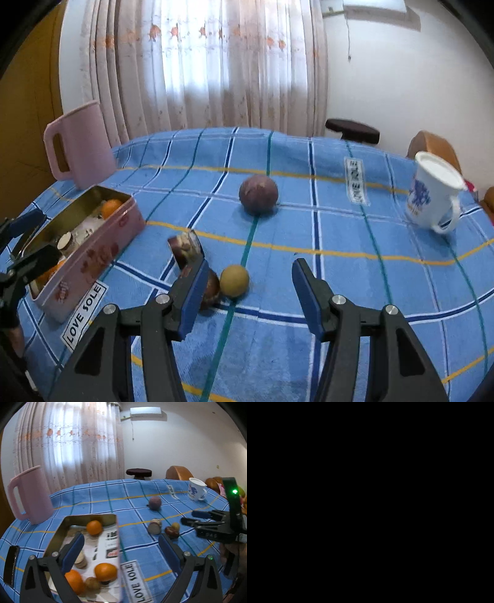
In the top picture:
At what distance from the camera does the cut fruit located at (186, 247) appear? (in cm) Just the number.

17.1

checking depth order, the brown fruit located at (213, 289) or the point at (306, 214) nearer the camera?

brown fruit located at (213, 289)

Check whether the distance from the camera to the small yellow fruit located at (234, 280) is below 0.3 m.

yes

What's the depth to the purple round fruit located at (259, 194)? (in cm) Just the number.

22.6

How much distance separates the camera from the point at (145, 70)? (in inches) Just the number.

28.7

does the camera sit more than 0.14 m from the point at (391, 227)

yes

